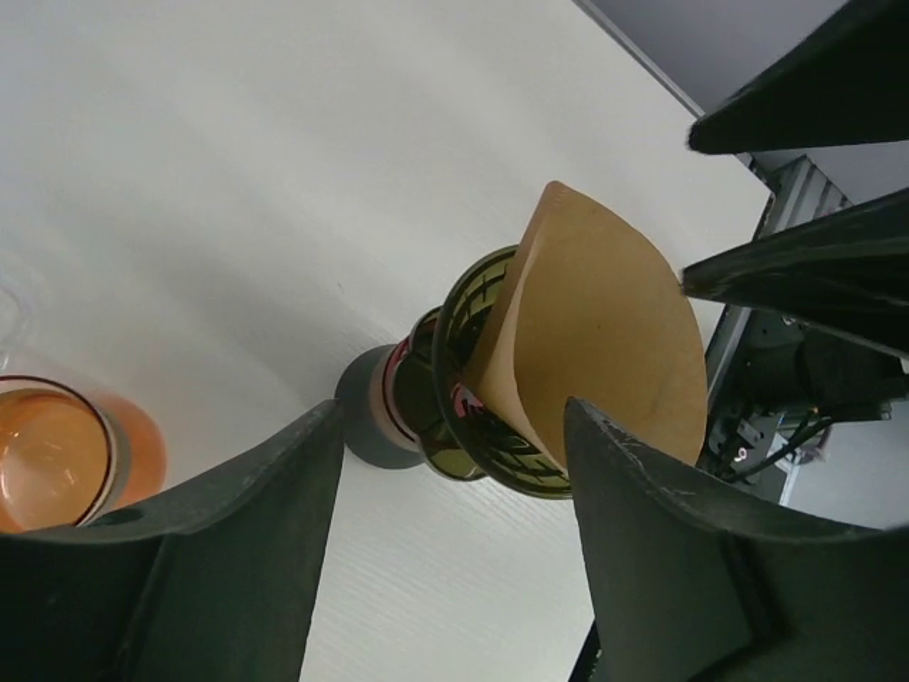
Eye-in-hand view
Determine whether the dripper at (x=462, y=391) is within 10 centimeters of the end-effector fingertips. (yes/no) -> Yes
